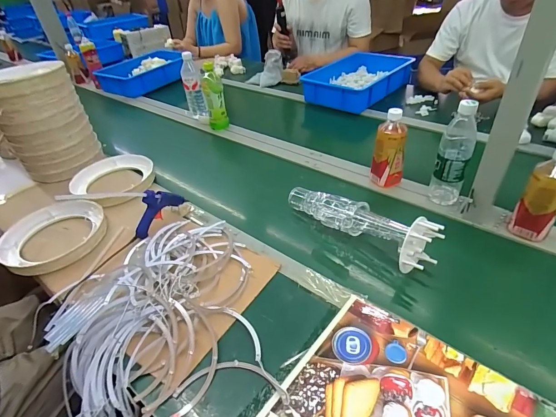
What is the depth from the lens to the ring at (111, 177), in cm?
94.0
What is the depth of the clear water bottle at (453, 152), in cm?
70.8
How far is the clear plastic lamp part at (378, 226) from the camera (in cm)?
68.3
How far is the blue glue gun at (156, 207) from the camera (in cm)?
75.8
